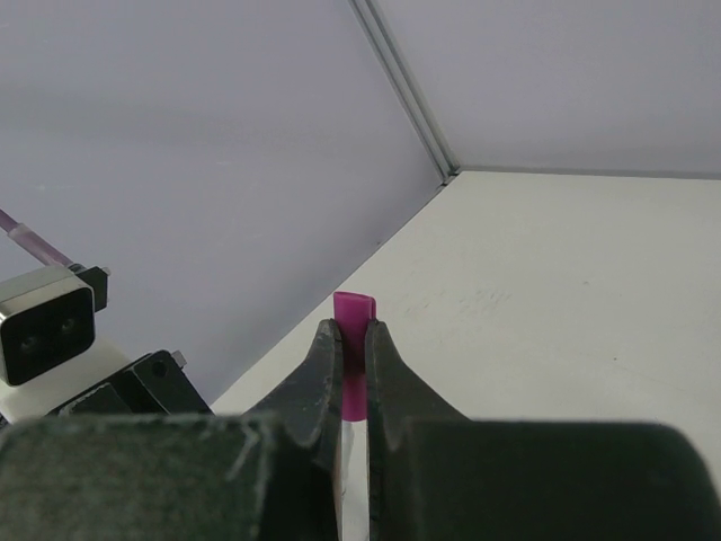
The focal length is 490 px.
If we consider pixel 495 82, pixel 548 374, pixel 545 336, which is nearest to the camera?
pixel 548 374

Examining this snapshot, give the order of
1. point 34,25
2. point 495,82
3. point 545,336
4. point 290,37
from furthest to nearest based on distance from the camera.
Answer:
1. point 290,37
2. point 495,82
3. point 34,25
4. point 545,336

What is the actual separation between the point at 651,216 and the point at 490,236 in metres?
0.190

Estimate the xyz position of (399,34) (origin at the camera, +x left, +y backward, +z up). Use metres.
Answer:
(-0.060, -0.758, 0.368)

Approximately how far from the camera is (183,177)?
0.689 meters

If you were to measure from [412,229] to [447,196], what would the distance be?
8.4 centimetres

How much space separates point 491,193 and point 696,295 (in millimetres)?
357

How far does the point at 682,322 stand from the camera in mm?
401

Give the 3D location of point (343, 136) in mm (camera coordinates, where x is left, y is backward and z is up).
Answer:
(29, -805, 220)

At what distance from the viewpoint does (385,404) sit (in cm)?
8.4

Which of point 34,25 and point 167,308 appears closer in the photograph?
point 34,25

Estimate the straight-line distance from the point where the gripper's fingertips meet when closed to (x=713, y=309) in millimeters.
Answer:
382

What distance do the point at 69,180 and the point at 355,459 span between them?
64.5cm

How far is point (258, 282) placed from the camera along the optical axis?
2.569 feet

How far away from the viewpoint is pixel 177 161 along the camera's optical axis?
0.681m

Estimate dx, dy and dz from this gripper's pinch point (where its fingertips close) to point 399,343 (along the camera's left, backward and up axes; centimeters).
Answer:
(-4.7, -42.2, -6.6)

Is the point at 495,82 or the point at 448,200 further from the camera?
the point at 448,200

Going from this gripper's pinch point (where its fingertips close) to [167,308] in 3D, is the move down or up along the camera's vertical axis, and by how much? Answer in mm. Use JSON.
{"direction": "down", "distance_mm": 36}

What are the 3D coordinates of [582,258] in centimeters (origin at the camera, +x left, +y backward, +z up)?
(-23.9, -52.0, 1.3)

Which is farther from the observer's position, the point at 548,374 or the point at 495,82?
the point at 495,82

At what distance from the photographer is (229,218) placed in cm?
73.6

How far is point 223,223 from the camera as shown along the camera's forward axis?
733mm

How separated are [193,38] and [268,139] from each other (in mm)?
166

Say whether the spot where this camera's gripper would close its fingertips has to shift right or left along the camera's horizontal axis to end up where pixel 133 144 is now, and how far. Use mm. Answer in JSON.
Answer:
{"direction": "left", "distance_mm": 302}

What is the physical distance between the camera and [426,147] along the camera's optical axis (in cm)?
88.7

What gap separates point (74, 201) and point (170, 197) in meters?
0.118

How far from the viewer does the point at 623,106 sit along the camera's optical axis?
1.825ft
